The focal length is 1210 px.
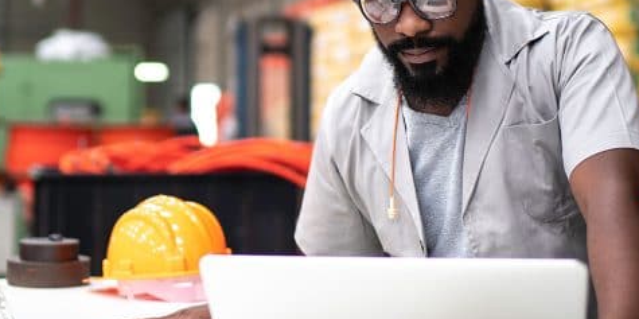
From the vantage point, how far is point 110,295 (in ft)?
8.86

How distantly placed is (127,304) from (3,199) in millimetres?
5730

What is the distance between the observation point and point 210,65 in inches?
858

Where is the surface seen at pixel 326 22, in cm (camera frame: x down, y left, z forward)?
(-126, -6, 1104)

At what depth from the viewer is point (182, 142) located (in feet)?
16.2

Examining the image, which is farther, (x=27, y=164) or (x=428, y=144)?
(x=27, y=164)

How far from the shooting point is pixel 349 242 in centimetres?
226

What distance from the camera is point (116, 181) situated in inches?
180

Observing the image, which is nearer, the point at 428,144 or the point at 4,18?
the point at 428,144

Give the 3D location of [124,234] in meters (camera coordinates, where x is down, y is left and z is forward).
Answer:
(0.17, 0.45, 2.78)

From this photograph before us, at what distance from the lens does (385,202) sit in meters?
2.14

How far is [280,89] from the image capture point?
31.3 feet

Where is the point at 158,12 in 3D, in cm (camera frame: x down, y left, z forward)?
(-310, 342, 2544)

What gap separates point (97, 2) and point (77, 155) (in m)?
20.7

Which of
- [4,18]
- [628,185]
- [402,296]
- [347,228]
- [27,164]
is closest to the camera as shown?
[402,296]

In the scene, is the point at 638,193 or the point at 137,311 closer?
the point at 638,193

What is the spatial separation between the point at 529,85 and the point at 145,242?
1044 mm

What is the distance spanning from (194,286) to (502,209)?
0.91m

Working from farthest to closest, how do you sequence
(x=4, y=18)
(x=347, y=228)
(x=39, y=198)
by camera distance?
(x=4, y=18) > (x=39, y=198) > (x=347, y=228)

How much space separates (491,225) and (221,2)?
19.6 metres

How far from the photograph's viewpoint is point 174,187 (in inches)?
181

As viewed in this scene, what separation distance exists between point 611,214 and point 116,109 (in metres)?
10.8

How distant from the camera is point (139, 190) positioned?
460 centimetres
